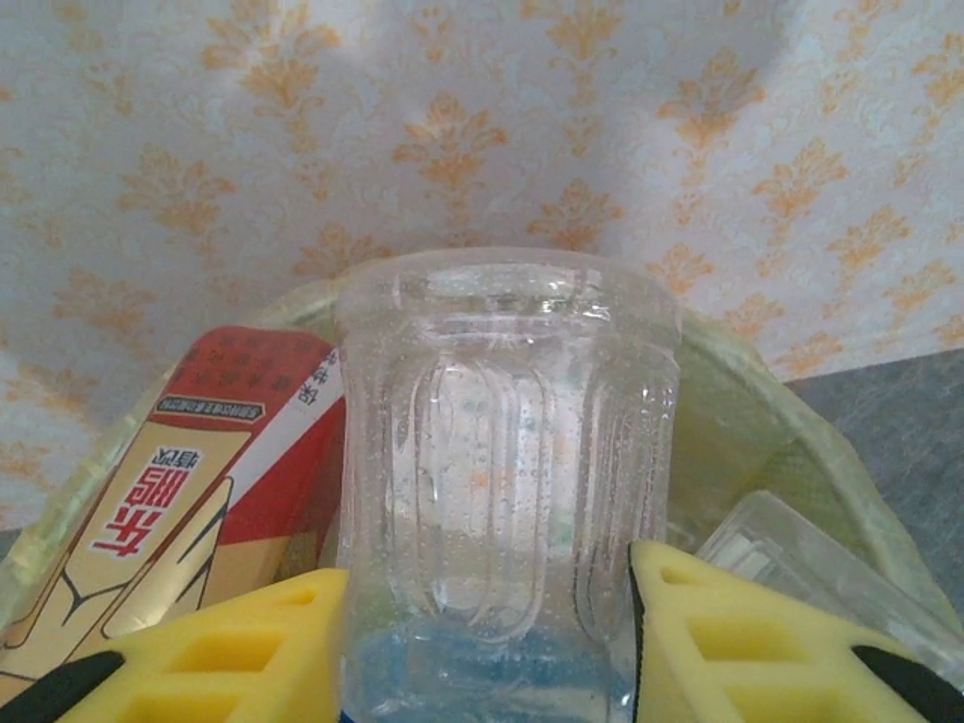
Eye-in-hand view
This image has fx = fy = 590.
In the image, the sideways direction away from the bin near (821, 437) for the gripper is left.
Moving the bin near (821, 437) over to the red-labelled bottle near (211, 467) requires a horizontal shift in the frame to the left.
